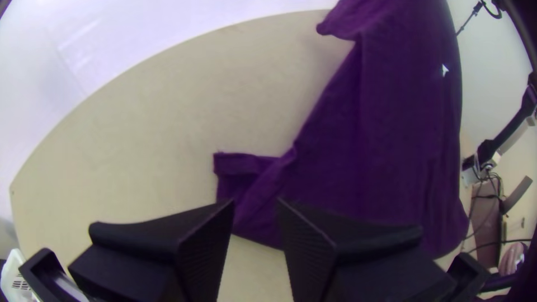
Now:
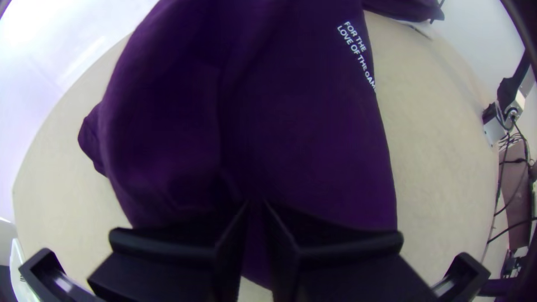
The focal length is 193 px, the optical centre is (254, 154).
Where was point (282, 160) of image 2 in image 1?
[362, 203]
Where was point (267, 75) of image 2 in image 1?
[363, 149]
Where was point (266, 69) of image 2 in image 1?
[363, 144]
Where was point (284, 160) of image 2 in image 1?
[363, 203]
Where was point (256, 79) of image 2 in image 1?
[358, 151]
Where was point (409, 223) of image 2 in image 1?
hidden
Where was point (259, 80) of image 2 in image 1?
[359, 152]
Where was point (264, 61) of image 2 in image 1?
[363, 139]
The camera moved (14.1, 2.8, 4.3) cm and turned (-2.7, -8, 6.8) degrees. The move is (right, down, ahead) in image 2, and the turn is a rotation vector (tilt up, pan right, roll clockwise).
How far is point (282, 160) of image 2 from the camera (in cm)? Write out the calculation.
Same point in image 1: (362, 203)
Lens distortion: too large to triangulate
Depth ~ 14.0 cm
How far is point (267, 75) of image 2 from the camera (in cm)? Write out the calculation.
Same point in image 1: (363, 149)
Lens distortion: too large to triangulate
Depth ~ 13.7 cm
